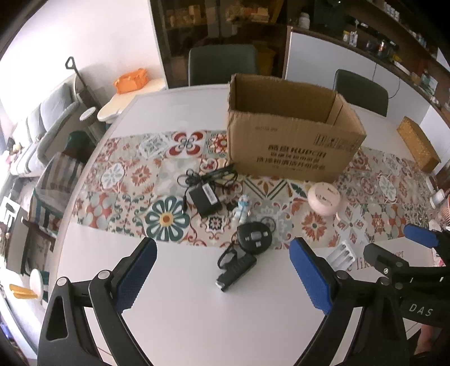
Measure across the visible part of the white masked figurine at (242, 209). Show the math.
Actual size ~ 4.7 cm
Opposite edges: (236, 222), (249, 197)
Size in the image = sqrt((249 - 236)**2 + (222 - 197)**2) = 28 px
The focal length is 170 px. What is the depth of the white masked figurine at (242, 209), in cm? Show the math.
Distance from the camera = focal length * actual size / size in the image = 170 * 4.7 / 28 = 28.5 cm
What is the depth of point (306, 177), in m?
0.323
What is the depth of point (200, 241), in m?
0.285
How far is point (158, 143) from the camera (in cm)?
42.0
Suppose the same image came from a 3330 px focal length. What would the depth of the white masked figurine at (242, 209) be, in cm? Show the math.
Distance from the camera = focal length * actual size / size in the image = 3330 * 4.7 / 28 = 559.0 cm
